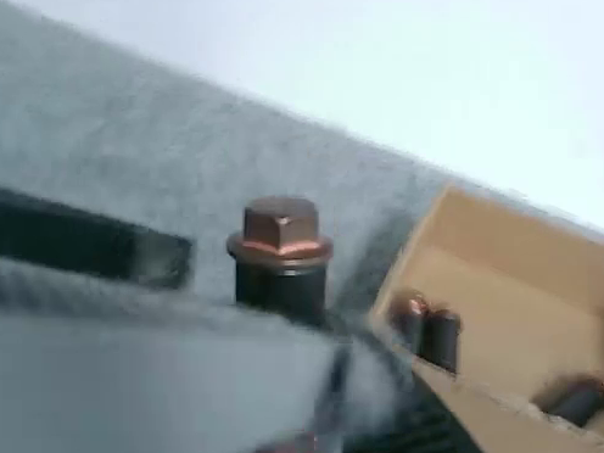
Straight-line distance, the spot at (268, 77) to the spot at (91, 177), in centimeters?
20.8 centimeters
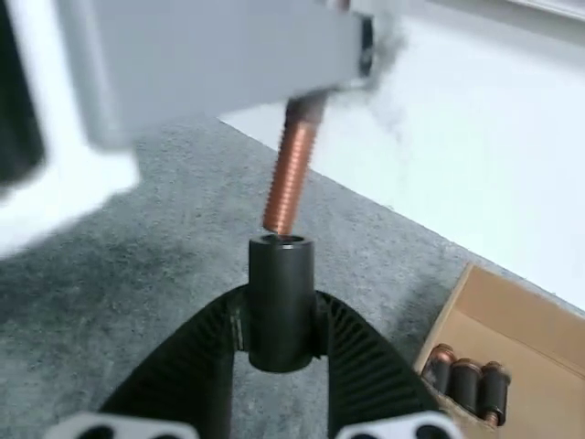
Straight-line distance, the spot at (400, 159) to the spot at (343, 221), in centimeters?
10.7 centimeters
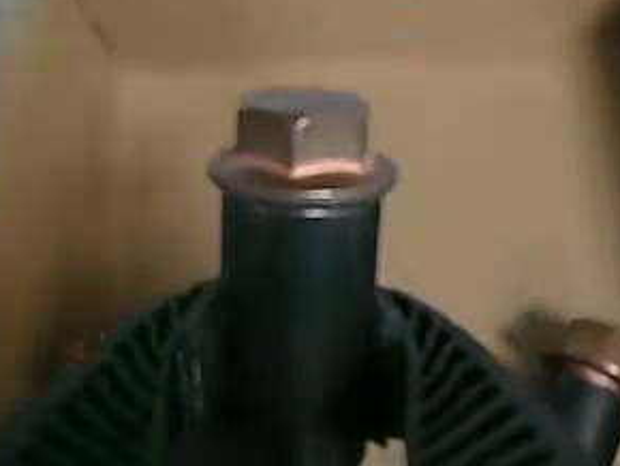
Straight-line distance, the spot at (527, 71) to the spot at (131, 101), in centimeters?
10.5 centimeters
